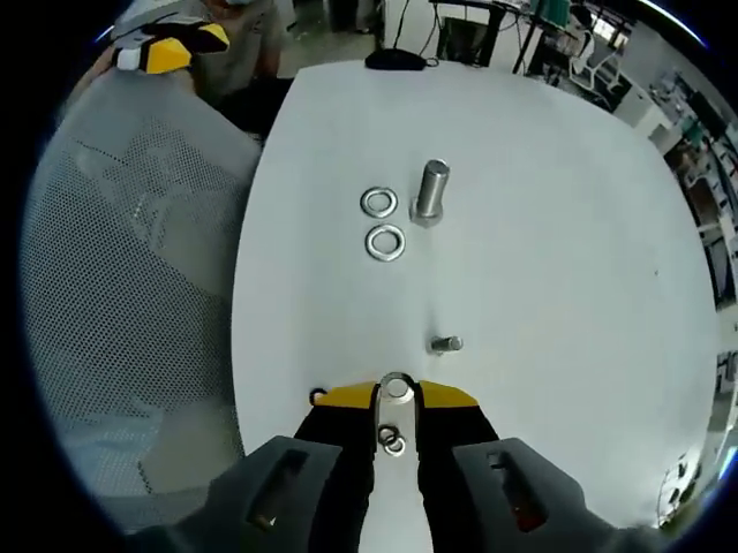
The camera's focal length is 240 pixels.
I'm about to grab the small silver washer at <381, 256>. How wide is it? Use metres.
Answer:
0.035 m
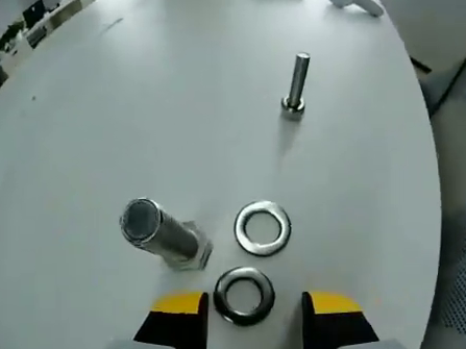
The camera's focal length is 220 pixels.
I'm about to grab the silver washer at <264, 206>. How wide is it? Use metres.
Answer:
0.037 m
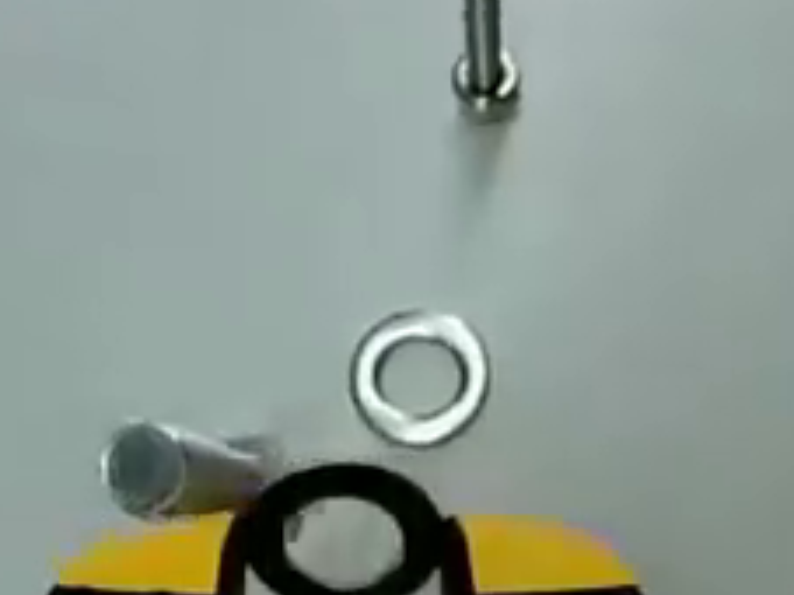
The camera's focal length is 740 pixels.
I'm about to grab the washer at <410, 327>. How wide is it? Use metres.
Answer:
0.037 m
